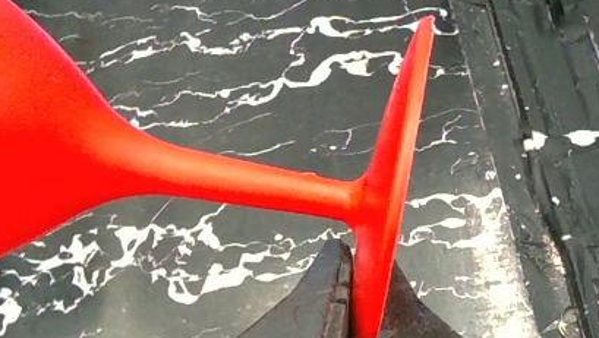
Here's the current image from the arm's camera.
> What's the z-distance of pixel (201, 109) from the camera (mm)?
464 mm
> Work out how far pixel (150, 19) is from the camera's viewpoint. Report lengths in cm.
51.5 cm
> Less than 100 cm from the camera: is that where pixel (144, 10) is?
yes
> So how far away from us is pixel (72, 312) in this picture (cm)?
40.1 cm
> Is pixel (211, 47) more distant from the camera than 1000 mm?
no
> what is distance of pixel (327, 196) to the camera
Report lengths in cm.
12.2 cm
